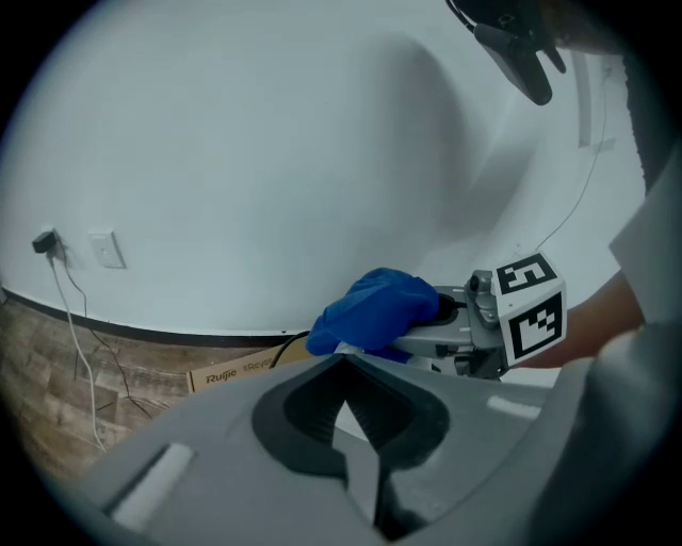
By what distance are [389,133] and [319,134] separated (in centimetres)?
12.6

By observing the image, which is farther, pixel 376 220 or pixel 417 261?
pixel 417 261

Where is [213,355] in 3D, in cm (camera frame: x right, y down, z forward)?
(-45.6, 29.1, 44.0)

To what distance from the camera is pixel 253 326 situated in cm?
44.9

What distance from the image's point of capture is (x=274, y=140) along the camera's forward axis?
18.8 centimetres

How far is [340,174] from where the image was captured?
25.7 cm

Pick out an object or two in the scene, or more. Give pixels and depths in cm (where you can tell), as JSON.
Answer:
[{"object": "socket", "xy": [104, 250]}, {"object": "cloth", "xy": [376, 311], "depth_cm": 15.0}, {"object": "white wall", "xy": [265, 160], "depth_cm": 20.4}]

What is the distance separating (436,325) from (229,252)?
35.4 cm

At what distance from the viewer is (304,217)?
0.29 meters

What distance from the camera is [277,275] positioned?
35.7 centimetres

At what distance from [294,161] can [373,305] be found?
0.800 ft

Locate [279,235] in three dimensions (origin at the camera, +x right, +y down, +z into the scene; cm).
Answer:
(-12.3, -7.4, 29.5)

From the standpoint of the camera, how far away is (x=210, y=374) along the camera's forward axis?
9.56 inches

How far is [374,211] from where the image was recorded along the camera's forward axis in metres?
0.33

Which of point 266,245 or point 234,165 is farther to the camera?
point 266,245

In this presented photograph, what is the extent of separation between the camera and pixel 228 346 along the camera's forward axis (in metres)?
0.46

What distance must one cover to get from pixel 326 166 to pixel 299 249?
0.17m

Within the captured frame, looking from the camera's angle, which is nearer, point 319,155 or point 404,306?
point 404,306
